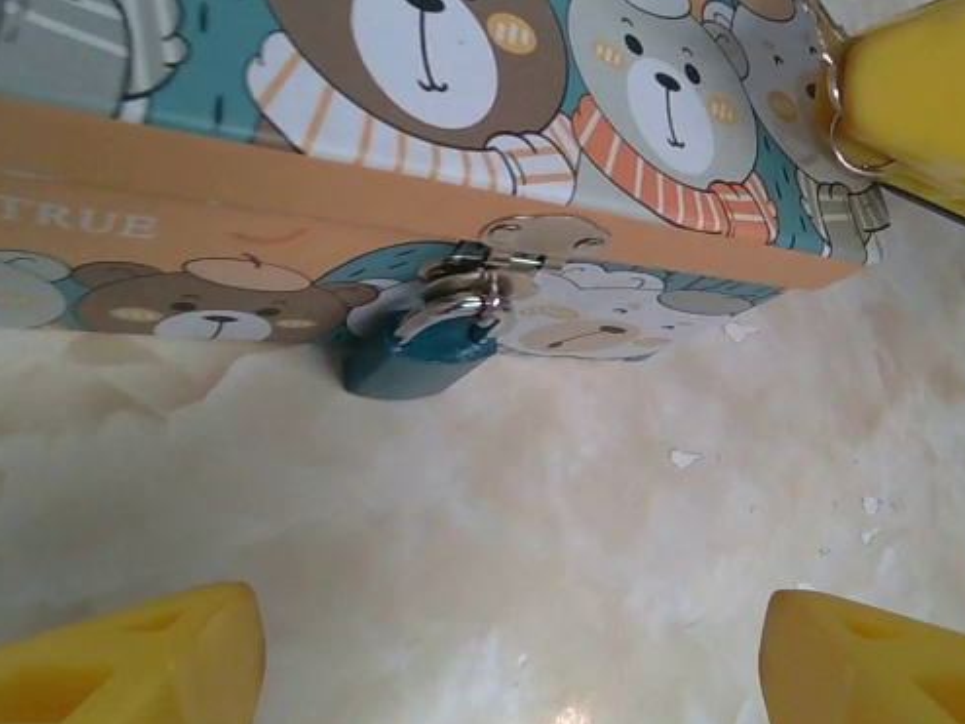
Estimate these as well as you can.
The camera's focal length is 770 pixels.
Input: Which side of the orange cartoon box at (x=209, y=106) would you tap to send it away from the middle of the picture, right or left?
Output: Right
Input: Should someone behind the camera, looking the same way, grab the orange cartoon box at (x=209, y=106) with their left or right hand to avoid reaching across their body?
Output: Left
